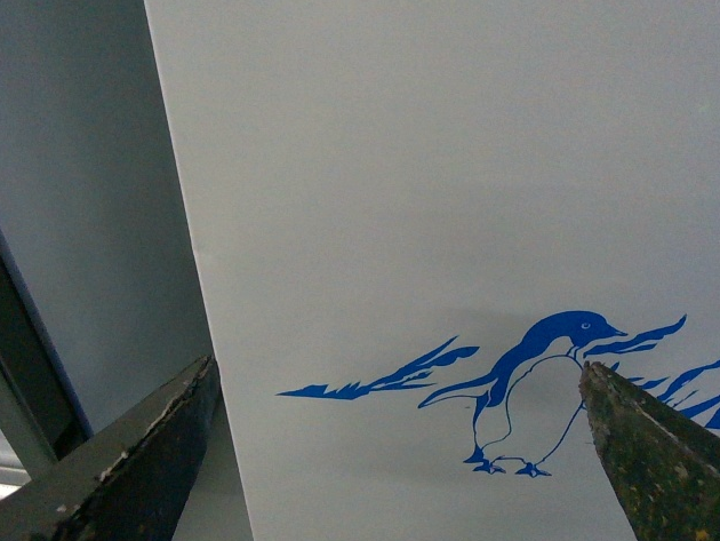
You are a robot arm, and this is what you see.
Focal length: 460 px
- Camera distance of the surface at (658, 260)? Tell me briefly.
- 20 centimeters.
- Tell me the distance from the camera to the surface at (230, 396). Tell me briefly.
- Estimated at 26 centimeters.
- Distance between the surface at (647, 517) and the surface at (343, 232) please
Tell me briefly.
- The distance is about 15 centimeters.
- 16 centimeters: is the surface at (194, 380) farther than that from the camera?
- no
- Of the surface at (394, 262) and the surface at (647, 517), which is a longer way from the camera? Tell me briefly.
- The surface at (394, 262), by depth.
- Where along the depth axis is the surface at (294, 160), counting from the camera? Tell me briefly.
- Approximately 19 centimeters.
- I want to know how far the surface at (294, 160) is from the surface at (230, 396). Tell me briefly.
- approx 15 centimeters
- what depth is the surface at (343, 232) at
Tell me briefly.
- Roughly 20 centimeters.
